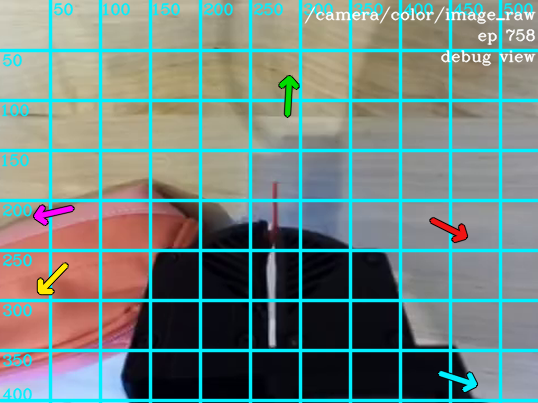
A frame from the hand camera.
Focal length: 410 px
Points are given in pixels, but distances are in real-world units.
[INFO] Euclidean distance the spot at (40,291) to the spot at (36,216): 66 mm
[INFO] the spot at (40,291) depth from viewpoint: 231 mm
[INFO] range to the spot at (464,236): 211 mm
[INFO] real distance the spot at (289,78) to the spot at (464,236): 119 mm
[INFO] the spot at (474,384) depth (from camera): 258 mm
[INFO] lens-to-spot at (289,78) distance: 192 mm
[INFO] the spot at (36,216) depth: 275 mm
